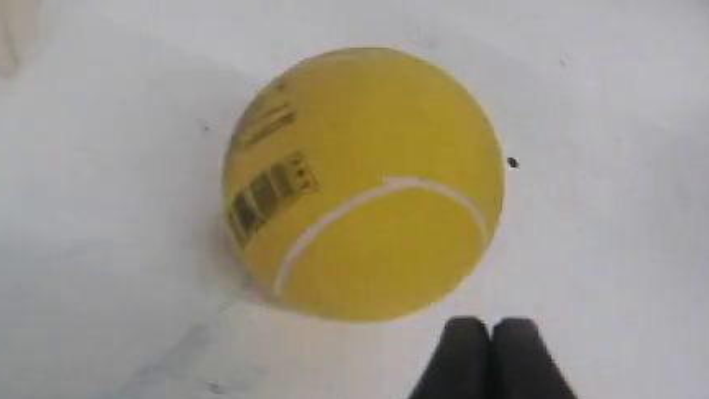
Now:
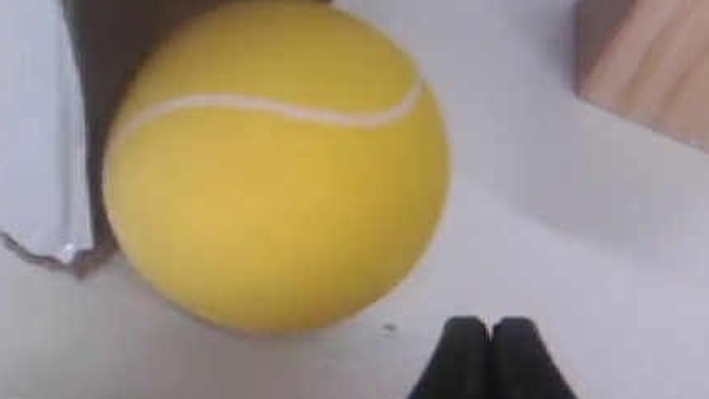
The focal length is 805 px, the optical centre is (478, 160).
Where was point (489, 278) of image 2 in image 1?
out of view
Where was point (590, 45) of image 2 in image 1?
out of view
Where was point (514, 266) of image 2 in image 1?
out of view
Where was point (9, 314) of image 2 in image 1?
out of view
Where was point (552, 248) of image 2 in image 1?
out of view
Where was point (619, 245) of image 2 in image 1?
out of view
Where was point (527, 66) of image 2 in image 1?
out of view
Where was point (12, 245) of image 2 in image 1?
out of view
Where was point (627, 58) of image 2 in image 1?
out of view
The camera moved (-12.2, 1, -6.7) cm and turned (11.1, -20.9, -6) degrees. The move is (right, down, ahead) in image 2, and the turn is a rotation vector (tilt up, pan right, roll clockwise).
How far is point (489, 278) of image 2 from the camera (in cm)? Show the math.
In image 1: out of view, so can't triangulate
Estimated depth ≈ 18.4 cm
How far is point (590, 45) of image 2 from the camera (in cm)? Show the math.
In image 1: out of view, so can't triangulate
Estimated depth ≈ 25.4 cm
